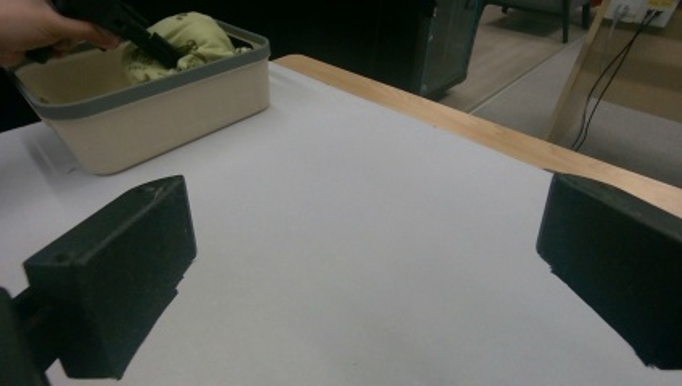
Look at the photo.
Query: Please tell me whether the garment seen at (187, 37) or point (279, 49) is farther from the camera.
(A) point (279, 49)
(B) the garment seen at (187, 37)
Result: (A) point (279, 49)
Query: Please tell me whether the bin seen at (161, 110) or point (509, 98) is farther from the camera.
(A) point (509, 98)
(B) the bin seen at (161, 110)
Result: (A) point (509, 98)
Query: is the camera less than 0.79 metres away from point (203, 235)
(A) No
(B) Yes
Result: (B) Yes
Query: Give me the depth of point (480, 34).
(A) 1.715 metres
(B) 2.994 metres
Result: (B) 2.994 metres
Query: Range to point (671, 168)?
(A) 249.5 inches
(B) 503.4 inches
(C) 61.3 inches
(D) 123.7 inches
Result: (C) 61.3 inches
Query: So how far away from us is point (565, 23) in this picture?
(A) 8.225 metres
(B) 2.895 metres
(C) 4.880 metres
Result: (B) 2.895 metres
